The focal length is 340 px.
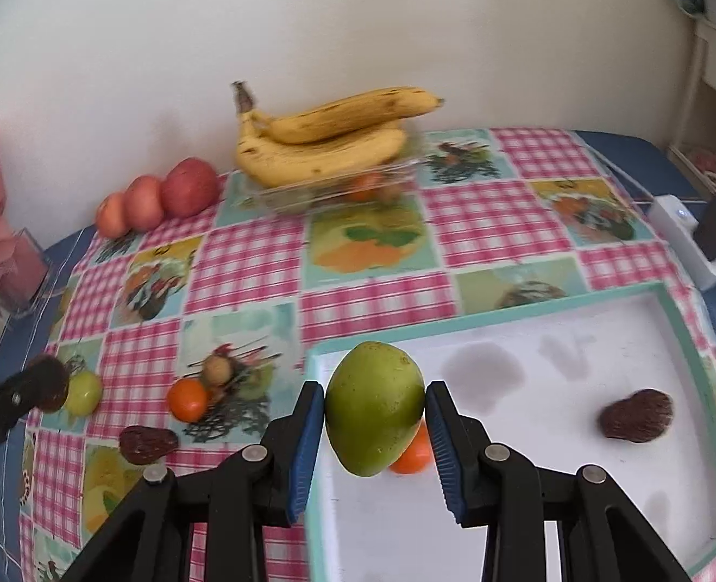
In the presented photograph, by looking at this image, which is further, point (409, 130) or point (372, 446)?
point (409, 130)

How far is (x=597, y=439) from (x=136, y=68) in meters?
0.631

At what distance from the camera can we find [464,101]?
37.6 cm

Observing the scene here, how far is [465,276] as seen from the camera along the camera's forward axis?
25.5 cm

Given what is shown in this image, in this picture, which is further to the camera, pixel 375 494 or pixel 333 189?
pixel 333 189

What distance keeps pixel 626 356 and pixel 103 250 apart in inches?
25.42

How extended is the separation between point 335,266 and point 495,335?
0.142 m

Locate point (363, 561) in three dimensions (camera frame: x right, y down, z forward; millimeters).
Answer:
(2, 162, 152)

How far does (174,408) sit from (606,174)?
0.519 meters

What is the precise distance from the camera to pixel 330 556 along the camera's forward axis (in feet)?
0.503

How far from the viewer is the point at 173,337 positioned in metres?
0.279

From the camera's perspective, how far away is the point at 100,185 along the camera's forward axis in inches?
16.76

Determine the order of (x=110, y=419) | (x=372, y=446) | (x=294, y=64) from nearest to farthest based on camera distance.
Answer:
(x=372, y=446) < (x=110, y=419) < (x=294, y=64)

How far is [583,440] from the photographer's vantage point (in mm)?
166

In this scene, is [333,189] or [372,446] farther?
[333,189]

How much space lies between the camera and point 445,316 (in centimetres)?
24.0

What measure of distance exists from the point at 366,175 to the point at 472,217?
0.107 metres

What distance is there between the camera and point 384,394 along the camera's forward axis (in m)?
0.107

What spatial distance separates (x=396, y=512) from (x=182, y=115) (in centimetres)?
50.4

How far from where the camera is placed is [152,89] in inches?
13.05

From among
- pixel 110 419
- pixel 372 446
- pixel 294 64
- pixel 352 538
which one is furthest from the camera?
pixel 294 64

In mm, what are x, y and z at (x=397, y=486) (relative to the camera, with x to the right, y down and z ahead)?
(24, 119, 178)

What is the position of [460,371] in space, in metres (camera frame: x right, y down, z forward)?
(0.070, 0.054, 0.215)
